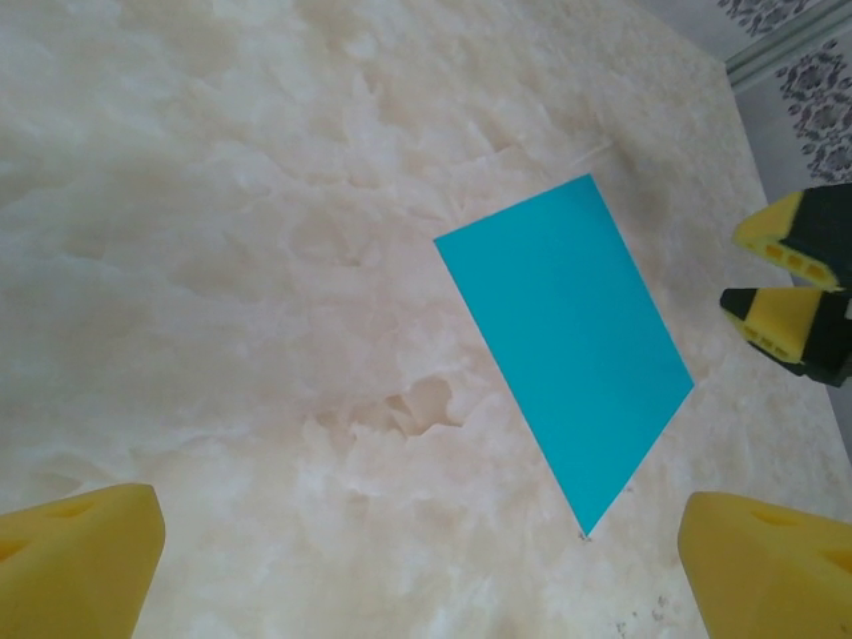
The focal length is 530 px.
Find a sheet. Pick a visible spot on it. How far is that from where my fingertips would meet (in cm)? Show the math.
Where the fingertips would meet: pixel (421, 515), depth ~ 9.4 cm
Sheet: pixel (566, 341), depth ~ 33.5 cm
Ahead = object depth - fingertip depth = 33.5 - 9.4 = 24.1 cm
Right of the fingertips ~ 9.5 cm
Down from the fingertips ~ -2.3 cm
Distance = sqrt(ahead**2 + right**2 + down**2) = sqrt(24.1**2 + 9.5**2 + (-2.3)**2) = 26.0 cm
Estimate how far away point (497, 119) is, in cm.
35.5
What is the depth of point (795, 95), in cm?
69.2
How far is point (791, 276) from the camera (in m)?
0.648
